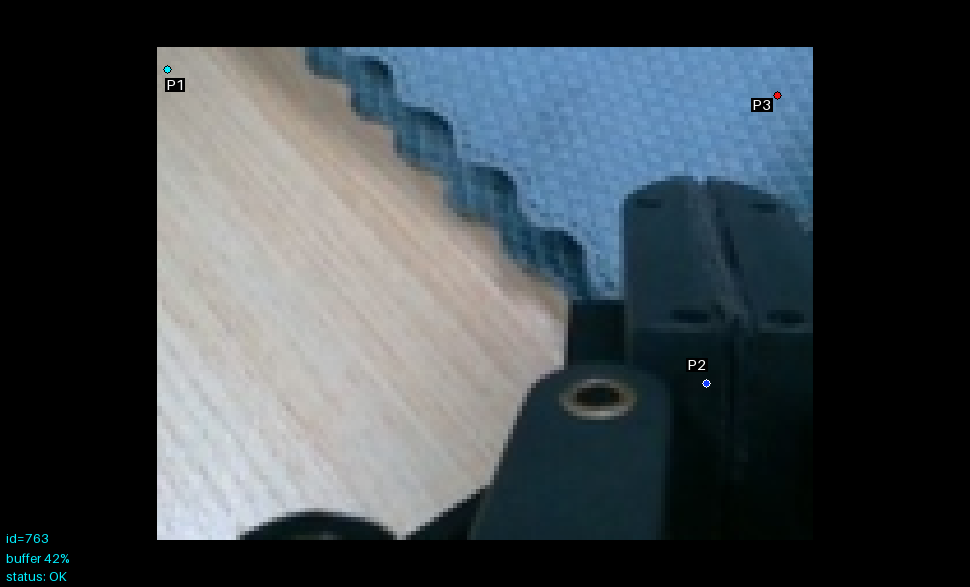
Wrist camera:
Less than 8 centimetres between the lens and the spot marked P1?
No.
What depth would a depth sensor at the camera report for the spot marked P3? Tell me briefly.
Somewhere near 11.0 centimetres.
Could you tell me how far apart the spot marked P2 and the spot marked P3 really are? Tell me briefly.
~5.2 centimetres
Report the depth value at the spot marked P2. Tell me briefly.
The spot marked P2 sits about 7.5 centimetres away.
